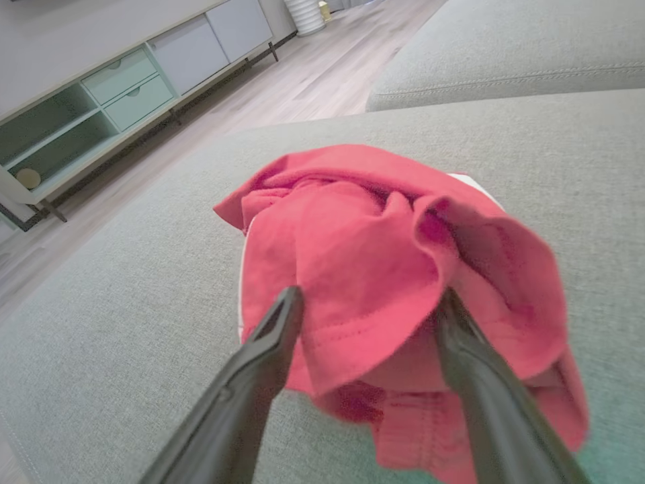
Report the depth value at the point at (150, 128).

Approximately 238.6cm.

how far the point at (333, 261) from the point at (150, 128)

The distance is about 266.2cm.

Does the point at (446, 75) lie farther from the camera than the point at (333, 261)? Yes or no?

Yes.

